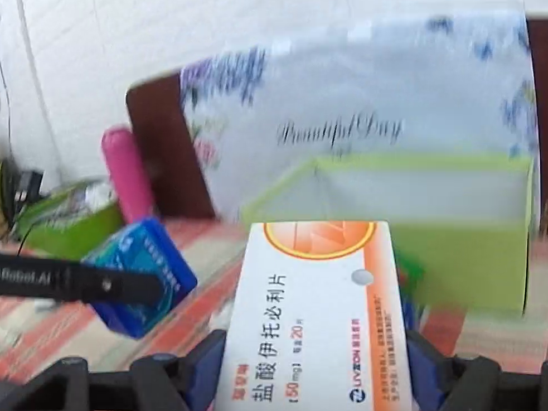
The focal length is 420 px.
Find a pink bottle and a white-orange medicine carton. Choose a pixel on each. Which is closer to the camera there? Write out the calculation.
Pink bottle: pixel (130, 180), depth: about 65.5 cm
White-orange medicine carton: pixel (315, 372), depth: about 11.1 cm
Depths: 11.1 < 65.5
Closer to the camera: white-orange medicine carton
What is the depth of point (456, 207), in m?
0.460
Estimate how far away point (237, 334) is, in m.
0.122
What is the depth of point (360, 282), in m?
0.135
